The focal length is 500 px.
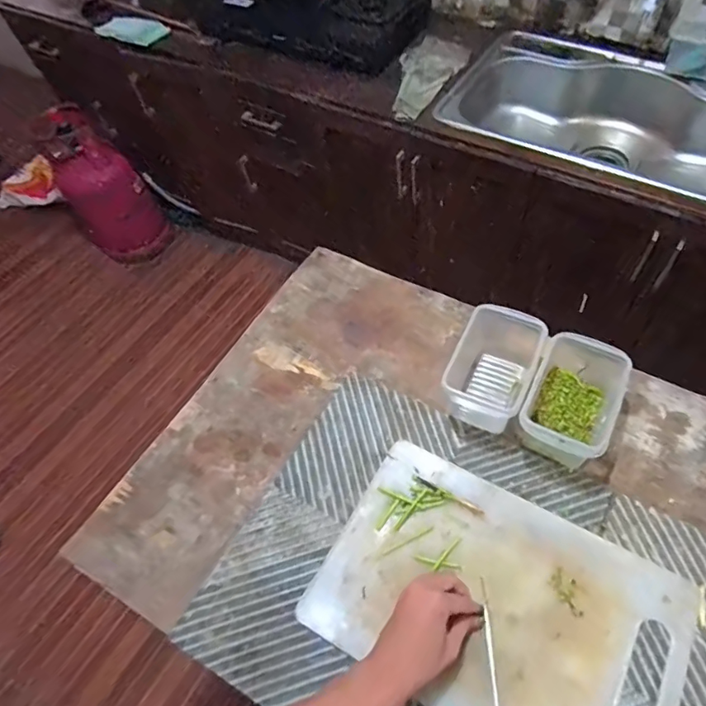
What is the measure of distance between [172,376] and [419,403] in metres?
1.405

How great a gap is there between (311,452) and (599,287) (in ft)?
2.863

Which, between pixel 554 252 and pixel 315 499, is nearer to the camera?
pixel 315 499

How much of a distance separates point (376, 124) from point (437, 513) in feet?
3.693

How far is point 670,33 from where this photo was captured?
124.8 cm

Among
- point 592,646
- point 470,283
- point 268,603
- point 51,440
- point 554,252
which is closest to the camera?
point 592,646

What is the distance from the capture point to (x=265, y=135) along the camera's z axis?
168.9cm

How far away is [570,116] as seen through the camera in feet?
4.745

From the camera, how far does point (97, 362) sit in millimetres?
1958

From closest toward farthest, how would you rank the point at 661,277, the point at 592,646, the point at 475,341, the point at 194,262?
the point at 592,646 → the point at 475,341 → the point at 661,277 → the point at 194,262

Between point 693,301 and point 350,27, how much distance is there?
51.94 inches

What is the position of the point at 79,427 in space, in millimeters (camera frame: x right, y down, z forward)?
(-938, 263, 1854)

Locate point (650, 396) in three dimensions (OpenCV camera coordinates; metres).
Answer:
(0.430, 0.064, 0.667)

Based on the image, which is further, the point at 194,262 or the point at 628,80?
the point at 194,262

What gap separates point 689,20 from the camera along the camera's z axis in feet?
3.970

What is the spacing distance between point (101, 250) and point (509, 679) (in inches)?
86.50

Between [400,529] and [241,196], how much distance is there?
5.524 feet

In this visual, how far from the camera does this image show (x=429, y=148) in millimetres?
1321

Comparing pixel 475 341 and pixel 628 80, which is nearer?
pixel 475 341

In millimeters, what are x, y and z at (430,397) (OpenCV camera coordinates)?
(119, 67, 727)

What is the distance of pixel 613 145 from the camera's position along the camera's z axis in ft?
4.593

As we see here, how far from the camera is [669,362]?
45.11 inches

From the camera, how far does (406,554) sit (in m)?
0.590
